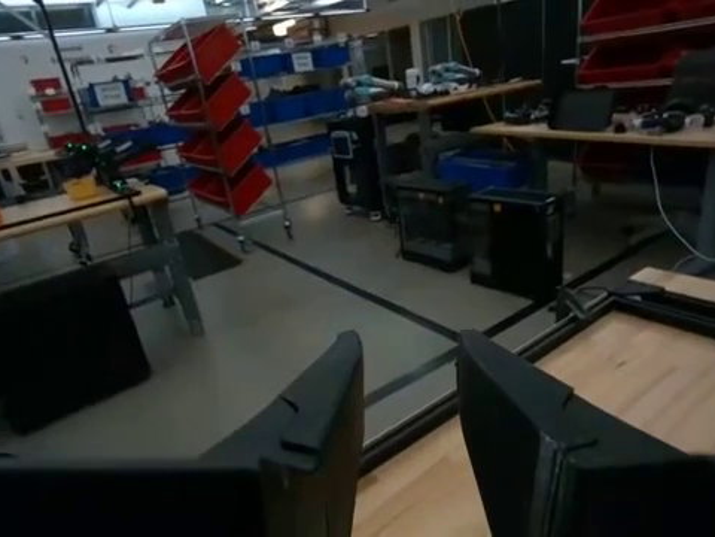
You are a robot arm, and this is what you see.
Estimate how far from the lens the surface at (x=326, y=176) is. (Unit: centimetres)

547.1 cm

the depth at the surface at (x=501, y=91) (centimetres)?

362.4 cm

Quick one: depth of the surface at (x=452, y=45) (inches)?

186.2 in

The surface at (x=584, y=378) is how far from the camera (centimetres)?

62.1 cm

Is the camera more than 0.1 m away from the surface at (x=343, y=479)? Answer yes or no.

No

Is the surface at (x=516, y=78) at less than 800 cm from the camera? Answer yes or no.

Yes

